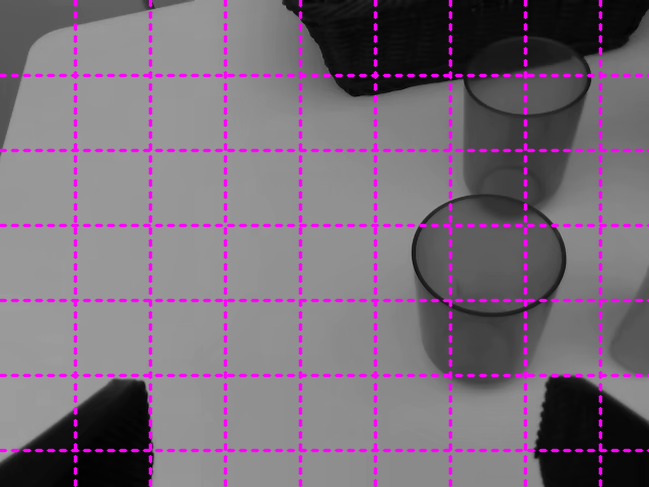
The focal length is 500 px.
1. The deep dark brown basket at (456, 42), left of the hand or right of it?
Right, judging by the image.
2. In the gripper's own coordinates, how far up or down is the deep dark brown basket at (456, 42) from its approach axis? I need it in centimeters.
About 6.1 cm up.
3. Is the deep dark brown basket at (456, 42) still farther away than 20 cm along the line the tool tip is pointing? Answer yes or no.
yes
